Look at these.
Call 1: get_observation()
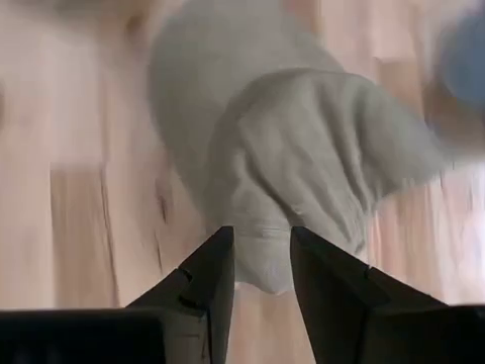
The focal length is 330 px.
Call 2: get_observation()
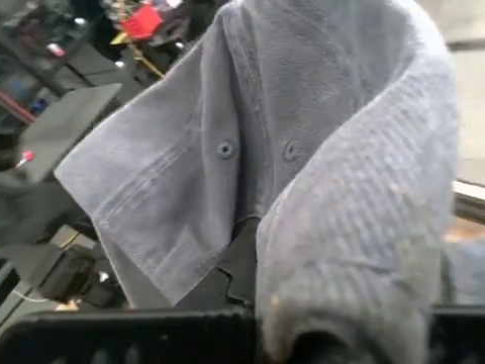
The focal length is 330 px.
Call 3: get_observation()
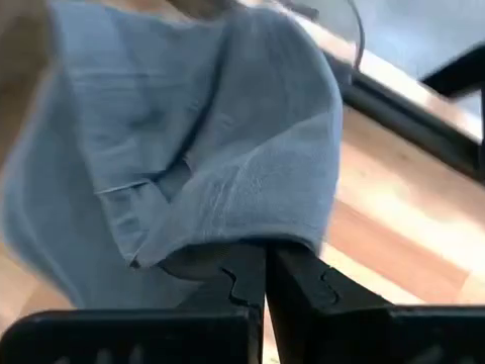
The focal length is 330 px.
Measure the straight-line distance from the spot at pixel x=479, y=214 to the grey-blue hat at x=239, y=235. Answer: Measured point to point, the spot at pixel x=479, y=214 and the grey-blue hat at x=239, y=235 are 239 mm apart.
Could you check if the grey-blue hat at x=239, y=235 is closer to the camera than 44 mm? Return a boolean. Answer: false
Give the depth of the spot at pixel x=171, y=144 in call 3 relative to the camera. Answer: The camera sees the spot at pixel x=171, y=144 in call 3 at a depth of 200 mm.
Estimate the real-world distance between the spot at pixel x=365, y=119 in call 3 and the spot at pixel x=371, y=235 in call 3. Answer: The 3D distance between the spot at pixel x=365, y=119 in call 3 and the spot at pixel x=371, y=235 in call 3 comes to 89 mm.
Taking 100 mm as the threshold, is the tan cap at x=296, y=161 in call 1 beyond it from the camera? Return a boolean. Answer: true
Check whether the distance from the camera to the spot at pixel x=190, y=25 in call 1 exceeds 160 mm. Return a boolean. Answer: true
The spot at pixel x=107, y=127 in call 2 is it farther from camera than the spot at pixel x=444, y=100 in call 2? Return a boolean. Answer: true
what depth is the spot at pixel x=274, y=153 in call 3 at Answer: The range from the camera to the spot at pixel x=274, y=153 in call 3 is 113 mm.
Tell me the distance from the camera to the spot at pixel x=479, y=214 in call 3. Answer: As far as I can tell, the spot at pixel x=479, y=214 in call 3 is 252 mm from the camera.
